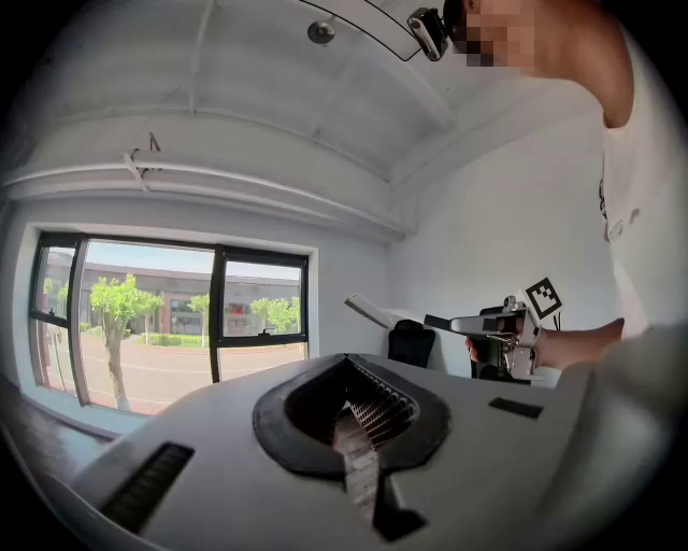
Given the spot at pixel (430, 279) and the spot at pixel (231, 251), return the one closer to the camera.

spot at pixel (231, 251)

How far off is the spot at pixel (252, 202) from whoever took this picture (m)?

1.16

Report the depth value at the spot at pixel (204, 362). (in m)

1.11

what depth is the spot at pixel (318, 243) at
(in m)

1.62

what is distance of the spot at pixel (258, 250) to the camera
(in m)

1.54

How distant is the spot at pixel (320, 243) from the spot at pixel (430, 279) (m)?

1.21

How far into the scene is the spot at pixel (320, 243), counting from the camera (m)?

1.63

How far are the spot at pixel (252, 202) and the spot at pixel (258, 250) from each other (m)?

0.52

